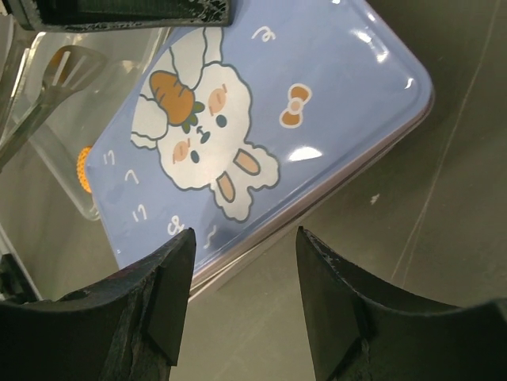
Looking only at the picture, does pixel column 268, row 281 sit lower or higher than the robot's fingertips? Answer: lower
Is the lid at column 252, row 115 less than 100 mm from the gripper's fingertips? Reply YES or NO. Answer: YES
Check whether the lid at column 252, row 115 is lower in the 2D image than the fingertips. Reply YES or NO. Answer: NO
